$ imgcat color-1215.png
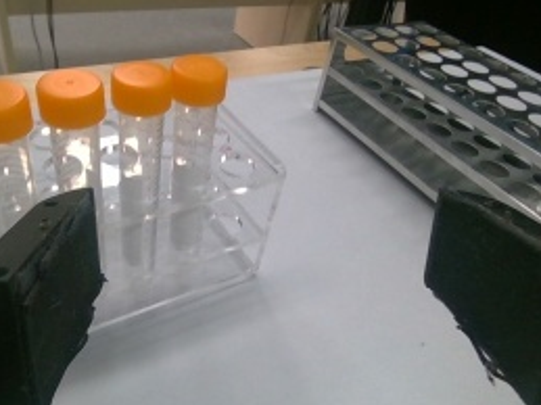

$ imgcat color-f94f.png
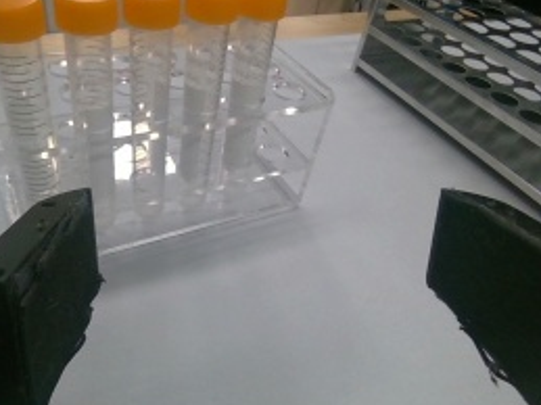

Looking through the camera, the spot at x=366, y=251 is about 10.0 inches away.
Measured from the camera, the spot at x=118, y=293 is 7.9 inches away.
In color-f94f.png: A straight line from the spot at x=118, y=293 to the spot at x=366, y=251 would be 5.3 inches long.
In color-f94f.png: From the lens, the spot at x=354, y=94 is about 15.4 inches away.
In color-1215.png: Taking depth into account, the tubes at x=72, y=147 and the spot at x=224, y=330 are 4.8 inches apart.
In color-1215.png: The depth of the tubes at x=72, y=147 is 5.6 inches.
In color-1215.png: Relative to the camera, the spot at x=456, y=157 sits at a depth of 12.0 inches.
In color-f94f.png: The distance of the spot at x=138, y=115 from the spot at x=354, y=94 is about 9.7 inches.
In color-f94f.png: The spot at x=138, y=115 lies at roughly 7.3 inches from the camera.
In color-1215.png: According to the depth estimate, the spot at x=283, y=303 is 9.5 inches from the camera.
